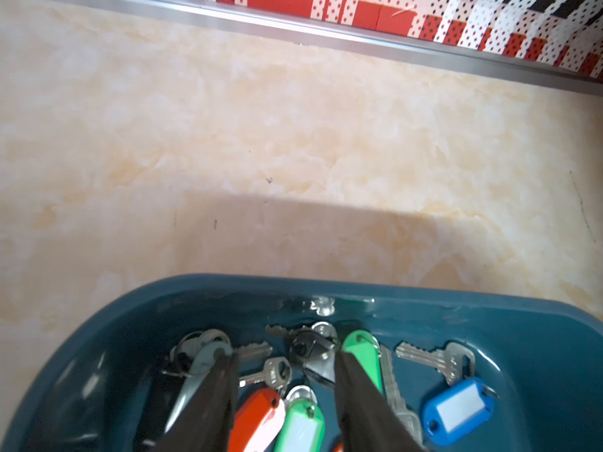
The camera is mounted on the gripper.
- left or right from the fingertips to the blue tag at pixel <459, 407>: Right
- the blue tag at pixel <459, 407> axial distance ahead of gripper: 24mm
